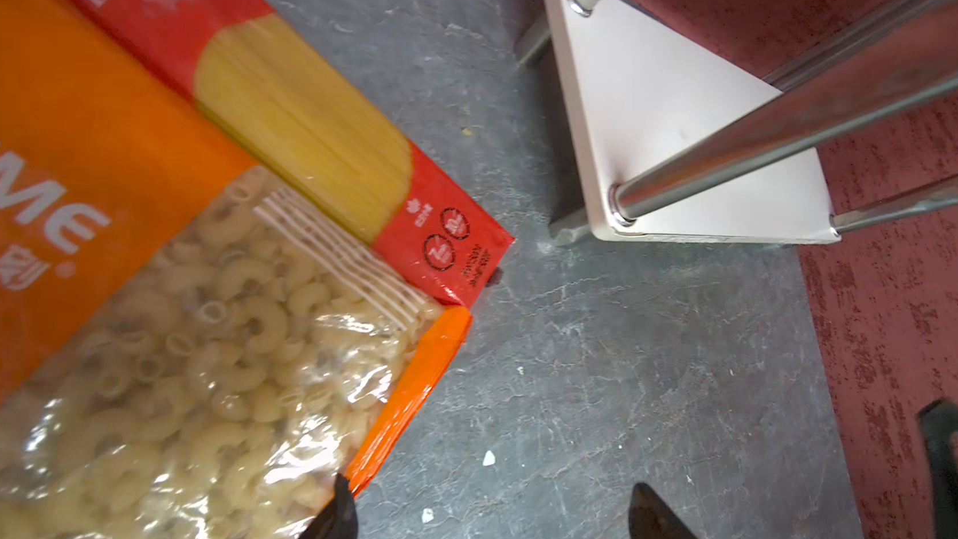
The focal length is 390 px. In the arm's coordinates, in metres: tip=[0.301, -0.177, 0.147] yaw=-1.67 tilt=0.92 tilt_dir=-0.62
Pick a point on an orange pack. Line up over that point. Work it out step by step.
Orange pack: at (66, 124)
Spot straight below the gripper: (361, 464)
Error right in the image ≈ -0.119 m
Error up in the image ≈ 0.114 m
Image right, in the arm's axes = (cos(yaw), sin(yaw)) = (cos(-1.67), sin(-1.67)) = (-0.099, -0.995)
Image up, in the arm's axes = (-sin(yaw), cos(yaw)) = (0.995, -0.099)
Move = error right × image right + error up × image up = -0.119 × (-0.099, -0.995) + 0.114 × (0.995, -0.099) = (0.125, 0.107) m
New position = tip + move = (0.301, -0.177) + (0.125, 0.107) = (0.426, -0.070) m
Distance to move = √(0.125² + 0.107²) = 0.165 m
Lined up before moving (within 0.02 m)? 0.165 ≥ 0.02, so no
